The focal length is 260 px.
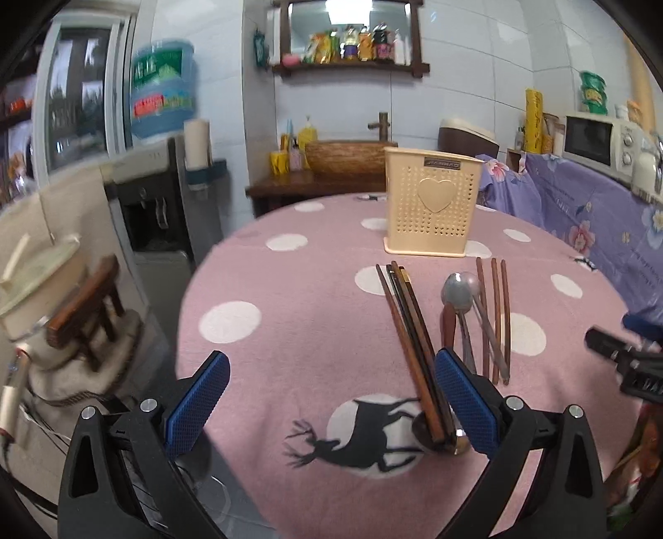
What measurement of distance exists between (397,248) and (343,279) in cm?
10.9

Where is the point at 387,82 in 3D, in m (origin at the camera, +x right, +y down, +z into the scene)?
(0.276, -0.978, 0.971)

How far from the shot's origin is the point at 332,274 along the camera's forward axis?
332 millimetres

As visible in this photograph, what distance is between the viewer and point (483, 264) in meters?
0.346

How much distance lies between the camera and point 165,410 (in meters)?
0.063

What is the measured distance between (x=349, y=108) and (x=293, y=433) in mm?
1333

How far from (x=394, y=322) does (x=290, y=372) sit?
0.114 m

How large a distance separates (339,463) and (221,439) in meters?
0.086

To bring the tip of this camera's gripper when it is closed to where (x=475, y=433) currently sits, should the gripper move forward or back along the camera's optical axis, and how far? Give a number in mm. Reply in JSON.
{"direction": "back", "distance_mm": 65}

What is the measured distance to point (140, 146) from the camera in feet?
1.946

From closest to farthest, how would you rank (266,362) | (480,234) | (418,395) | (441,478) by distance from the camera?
(441,478)
(418,395)
(266,362)
(480,234)

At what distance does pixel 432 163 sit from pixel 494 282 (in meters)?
0.183

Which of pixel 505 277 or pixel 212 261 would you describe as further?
pixel 212 261

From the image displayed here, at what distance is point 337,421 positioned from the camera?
16.2 cm

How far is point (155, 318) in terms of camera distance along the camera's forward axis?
3.201 ft

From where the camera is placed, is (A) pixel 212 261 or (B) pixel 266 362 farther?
(A) pixel 212 261

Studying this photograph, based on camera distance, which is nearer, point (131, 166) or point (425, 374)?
point (425, 374)

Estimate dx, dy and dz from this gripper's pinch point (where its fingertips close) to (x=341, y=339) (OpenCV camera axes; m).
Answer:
(0.009, 0.023, 0.103)

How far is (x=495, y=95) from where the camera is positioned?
89.2 centimetres

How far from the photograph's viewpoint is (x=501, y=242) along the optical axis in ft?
1.369

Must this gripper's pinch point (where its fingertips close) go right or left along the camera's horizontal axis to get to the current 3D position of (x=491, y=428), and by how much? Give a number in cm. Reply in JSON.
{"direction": "right", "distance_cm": 4.9}

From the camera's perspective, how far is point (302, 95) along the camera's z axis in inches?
41.12

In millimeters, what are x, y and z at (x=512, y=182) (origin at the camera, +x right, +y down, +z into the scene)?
(677, -360, 727)

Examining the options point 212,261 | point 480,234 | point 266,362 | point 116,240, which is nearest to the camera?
point 266,362

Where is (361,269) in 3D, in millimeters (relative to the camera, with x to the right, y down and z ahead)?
(40, -12, 342)

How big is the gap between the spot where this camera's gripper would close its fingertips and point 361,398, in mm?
77

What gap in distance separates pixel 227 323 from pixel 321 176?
0.833m
